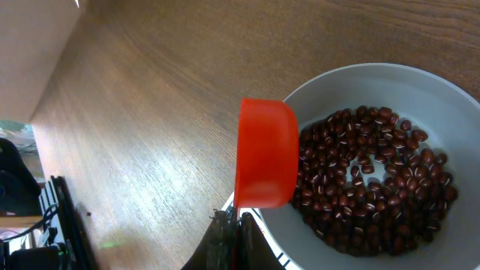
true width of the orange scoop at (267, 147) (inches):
1.1
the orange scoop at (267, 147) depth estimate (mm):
106
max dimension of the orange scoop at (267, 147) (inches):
2.0
